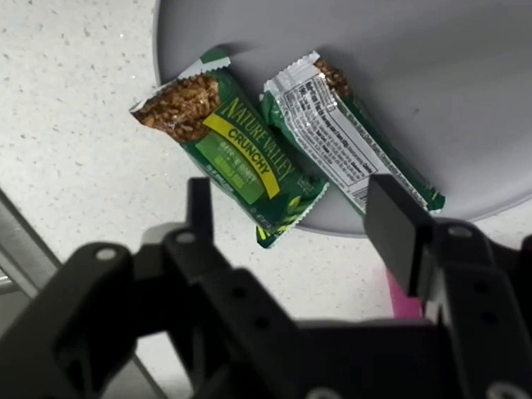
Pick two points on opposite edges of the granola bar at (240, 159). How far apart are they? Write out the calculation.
True size ≈ 10.8 cm
Edges: (174, 79), (294, 224)
Size in the image = √((294 − 174)² + (224 − 79)²) = 188 px
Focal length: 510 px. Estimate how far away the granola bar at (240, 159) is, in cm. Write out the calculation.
Depth = focal length × true size ÷ size in the image = 510 × 10.8 ÷ 188 = 29.3 cm
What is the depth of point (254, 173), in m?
0.28
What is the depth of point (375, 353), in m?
0.09
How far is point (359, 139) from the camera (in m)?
0.28
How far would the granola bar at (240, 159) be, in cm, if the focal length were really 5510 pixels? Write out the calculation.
Depth = focal length × true size ÷ size in the image = 5510 × 10.8 ÷ 188 = 316.5 cm
